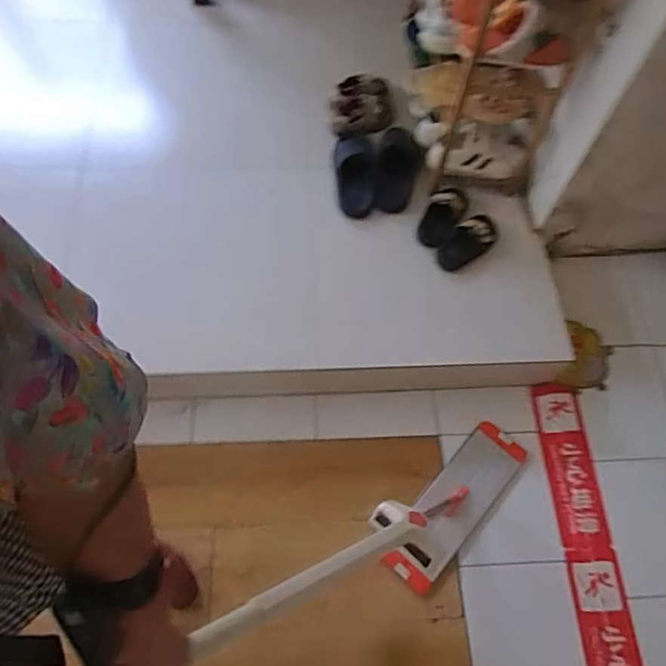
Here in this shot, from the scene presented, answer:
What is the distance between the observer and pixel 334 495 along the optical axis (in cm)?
125.7

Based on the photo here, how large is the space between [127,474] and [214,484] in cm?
88.8

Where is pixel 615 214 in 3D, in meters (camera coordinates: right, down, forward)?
(0.692, -0.291, 1.364)

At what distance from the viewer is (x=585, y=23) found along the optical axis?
3.718ft

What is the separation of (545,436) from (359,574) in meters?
0.55

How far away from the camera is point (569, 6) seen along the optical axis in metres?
1.14

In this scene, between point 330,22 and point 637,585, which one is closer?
point 637,585

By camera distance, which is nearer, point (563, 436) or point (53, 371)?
point (53, 371)

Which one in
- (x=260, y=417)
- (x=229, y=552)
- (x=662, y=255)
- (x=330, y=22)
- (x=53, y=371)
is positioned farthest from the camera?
(x=330, y=22)

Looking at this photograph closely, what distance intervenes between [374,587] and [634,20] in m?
1.25

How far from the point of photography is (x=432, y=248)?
142.6 centimetres

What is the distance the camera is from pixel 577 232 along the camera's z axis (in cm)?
145.3

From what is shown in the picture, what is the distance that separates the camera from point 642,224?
1373 millimetres

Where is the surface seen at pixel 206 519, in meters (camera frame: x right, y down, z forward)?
(-0.278, 0.410, 1.223)

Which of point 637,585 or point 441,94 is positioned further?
point 441,94

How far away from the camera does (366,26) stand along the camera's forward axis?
1.82 meters

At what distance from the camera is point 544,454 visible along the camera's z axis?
4.390 ft

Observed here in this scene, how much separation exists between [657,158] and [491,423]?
2.316 ft

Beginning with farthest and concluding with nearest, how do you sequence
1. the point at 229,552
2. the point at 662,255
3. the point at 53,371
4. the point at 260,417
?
the point at 662,255 → the point at 260,417 → the point at 229,552 → the point at 53,371

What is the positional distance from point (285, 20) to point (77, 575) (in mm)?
1988

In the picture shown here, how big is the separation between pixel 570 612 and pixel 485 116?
1.14m

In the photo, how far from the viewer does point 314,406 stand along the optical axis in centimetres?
135.6

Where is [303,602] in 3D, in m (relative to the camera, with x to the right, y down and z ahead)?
(-0.062, 0.562, 1.163)
